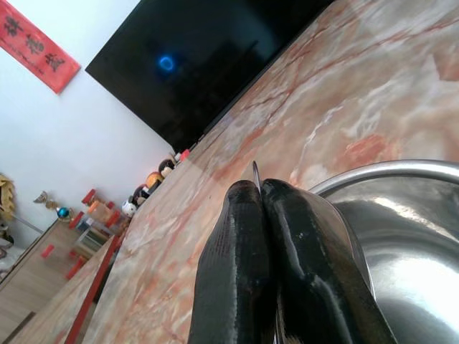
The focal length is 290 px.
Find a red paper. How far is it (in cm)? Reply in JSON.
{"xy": [23, 39], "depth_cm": 138.2}
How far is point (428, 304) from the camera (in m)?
0.136
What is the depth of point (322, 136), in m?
0.340
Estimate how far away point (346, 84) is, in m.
0.384
